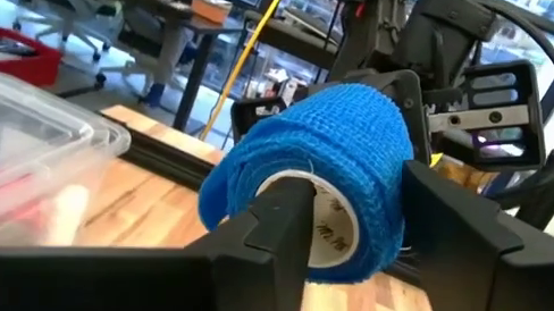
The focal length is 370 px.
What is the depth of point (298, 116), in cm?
10.5
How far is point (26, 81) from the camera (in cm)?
197.5
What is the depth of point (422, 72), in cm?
27.5
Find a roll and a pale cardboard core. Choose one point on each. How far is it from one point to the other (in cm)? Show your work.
Roll: at (335, 143), depth ≈ 9.6 cm
Pale cardboard core: at (335, 242), depth ≈ 9.9 cm
Gap across the image ≈ 2.7 cm
Depth gap = 9.9 - 9.6 = 0.3 cm
Straight-line distance = sqrt(gap across the image^2 + depth gap^2) = sqrt(2.7^2 + 0.3^2) = 2.7 cm
